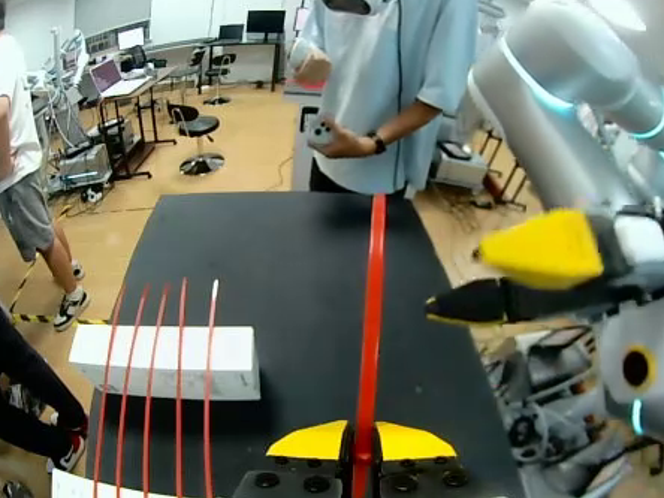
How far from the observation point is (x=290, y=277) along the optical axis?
608mm

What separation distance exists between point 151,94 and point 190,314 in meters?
2.650

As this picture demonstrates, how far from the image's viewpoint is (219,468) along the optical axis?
33.7cm

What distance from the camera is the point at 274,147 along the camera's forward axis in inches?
105.84

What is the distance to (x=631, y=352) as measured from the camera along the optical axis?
4.49 inches

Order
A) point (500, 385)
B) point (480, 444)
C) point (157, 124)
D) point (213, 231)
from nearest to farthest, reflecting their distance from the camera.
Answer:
point (480, 444) < point (213, 231) < point (500, 385) < point (157, 124)

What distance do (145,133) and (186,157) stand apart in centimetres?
87.0

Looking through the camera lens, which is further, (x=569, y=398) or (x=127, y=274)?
(x=569, y=398)

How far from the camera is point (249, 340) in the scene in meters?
0.379

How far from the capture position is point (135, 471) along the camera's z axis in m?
0.303

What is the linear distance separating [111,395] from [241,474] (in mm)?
248

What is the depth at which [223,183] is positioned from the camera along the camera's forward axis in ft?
7.301

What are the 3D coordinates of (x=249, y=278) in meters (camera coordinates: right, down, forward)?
(-0.160, 0.055, 0.593)

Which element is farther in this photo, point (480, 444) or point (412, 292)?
point (412, 292)

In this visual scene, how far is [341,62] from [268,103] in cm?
325.0

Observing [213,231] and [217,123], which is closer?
[213,231]

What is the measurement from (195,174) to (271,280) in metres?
2.053

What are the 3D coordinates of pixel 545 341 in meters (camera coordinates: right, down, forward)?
(0.843, 0.351, 1.013)

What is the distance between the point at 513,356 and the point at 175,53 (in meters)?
5.146

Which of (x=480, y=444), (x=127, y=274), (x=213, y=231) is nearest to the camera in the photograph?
(x=480, y=444)

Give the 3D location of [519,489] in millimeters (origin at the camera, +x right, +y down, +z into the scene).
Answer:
(293, 380, 329)

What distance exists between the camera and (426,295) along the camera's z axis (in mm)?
614

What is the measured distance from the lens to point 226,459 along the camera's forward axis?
349 mm
